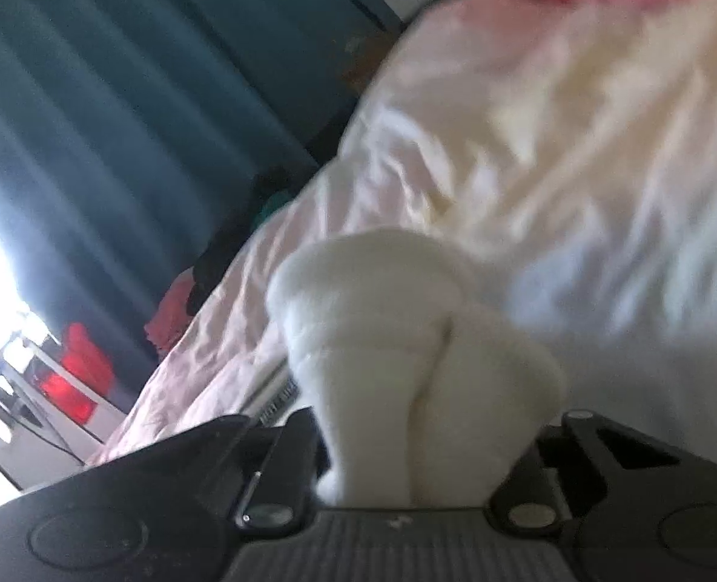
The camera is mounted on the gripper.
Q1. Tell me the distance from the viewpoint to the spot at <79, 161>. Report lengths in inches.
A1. ~52.5 inches

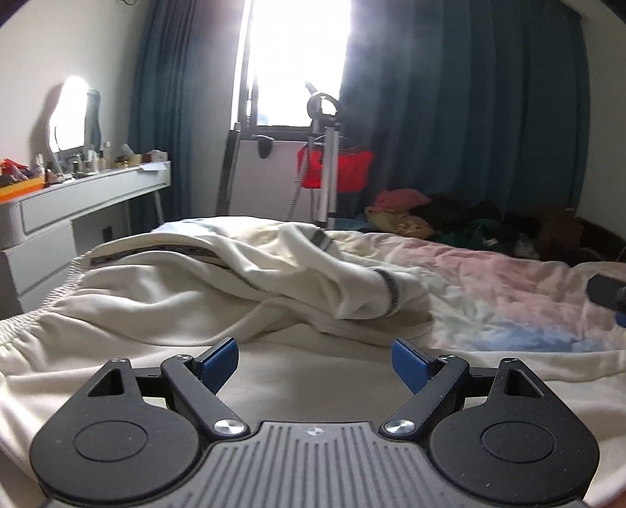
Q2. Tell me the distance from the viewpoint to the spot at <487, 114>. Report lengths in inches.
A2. ~51.8 inches

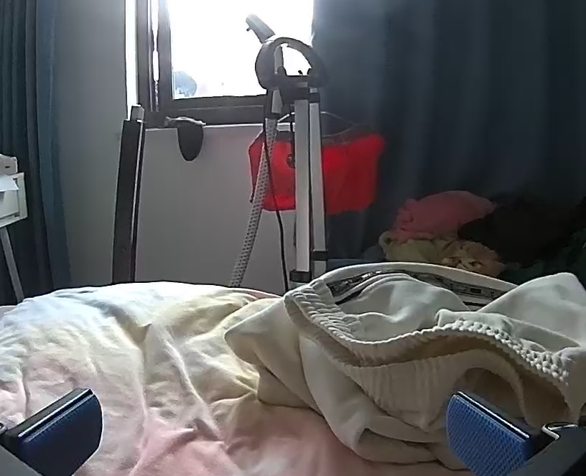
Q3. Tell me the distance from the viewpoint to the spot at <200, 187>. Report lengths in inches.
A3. ~77.9 inches

